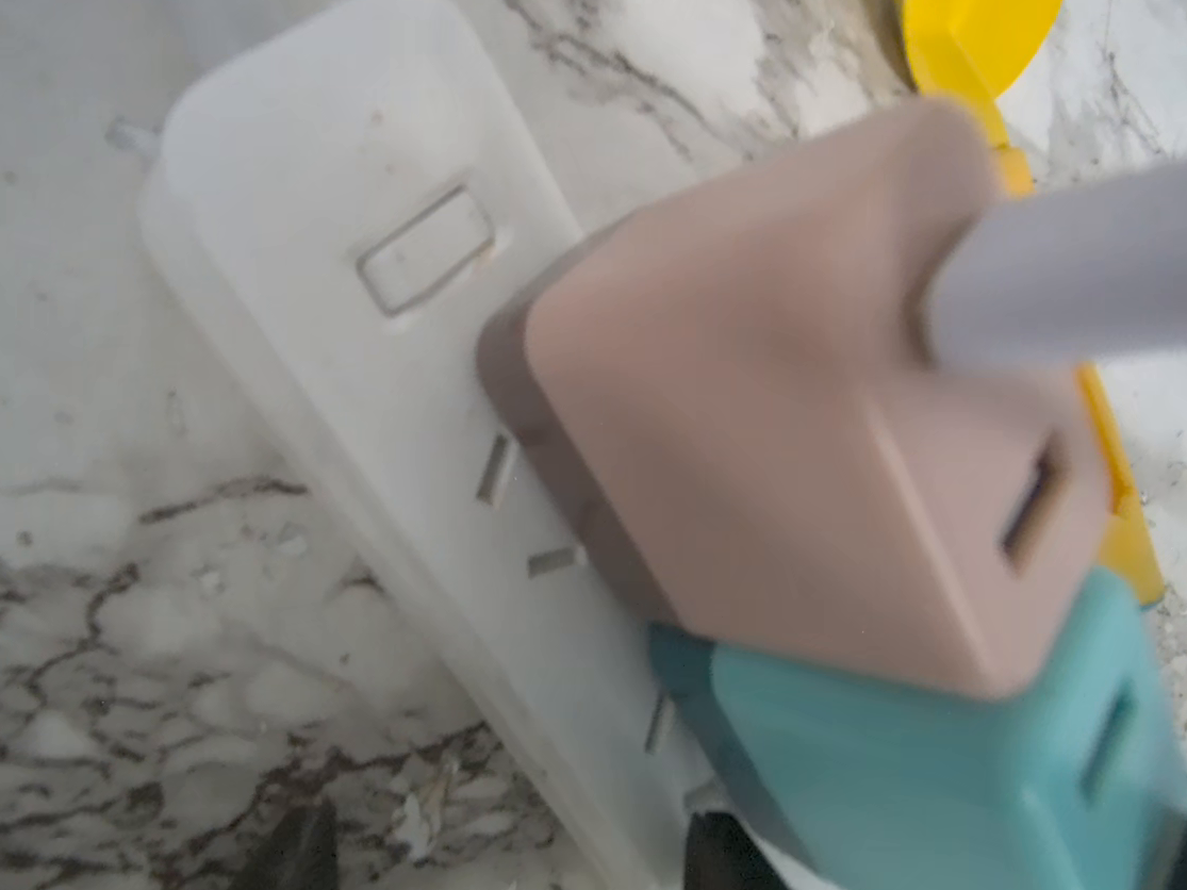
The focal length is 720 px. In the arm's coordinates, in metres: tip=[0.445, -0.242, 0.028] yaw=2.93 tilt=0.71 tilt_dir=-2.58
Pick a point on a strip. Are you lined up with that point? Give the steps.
Strip: at (353, 223)
Where the gripper would land if lowered straight down: (450, 792)
Gap right in the image ~ -0.016 m
Gap up in the image ~ 0.076 m
Image right, in the arm's axes = (cos(yaw), sin(yaw)) = (cos(2.93), sin(2.93)) = (-0.978, 0.210)
Image up, in the arm's axes = (-sin(yaw), cos(yaw)) = (-0.210, -0.978)
Move = gap right * image right + gap up * image up = -0.016 * (-0.978, 0.210) + 0.076 * (-0.210, -0.978) = (0.000, -0.078) m
Target = tip + move = (0.445, -0.242) + (0.000, -0.078) = (0.445, -0.320) m
Length of the move = sqrt(0.000**2 + (-0.078)**2) = 0.078 m
Lined up (within 0.02 m)? 0.078 >= 0.02, so no
